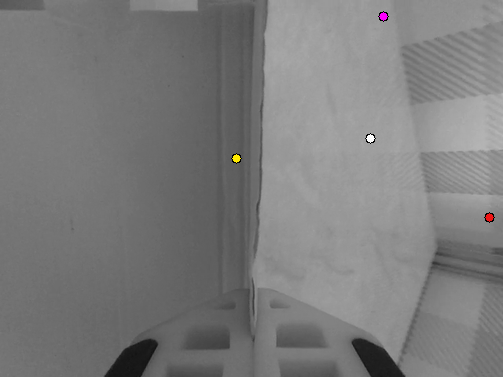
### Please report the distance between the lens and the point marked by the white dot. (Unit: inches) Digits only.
13.4

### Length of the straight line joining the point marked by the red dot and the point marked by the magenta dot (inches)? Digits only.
15.0

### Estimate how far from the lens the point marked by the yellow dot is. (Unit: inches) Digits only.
6.9

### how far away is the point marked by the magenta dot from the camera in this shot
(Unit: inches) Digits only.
13.4

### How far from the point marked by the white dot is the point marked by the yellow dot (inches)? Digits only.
8.6

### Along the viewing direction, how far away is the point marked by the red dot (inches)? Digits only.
19.9

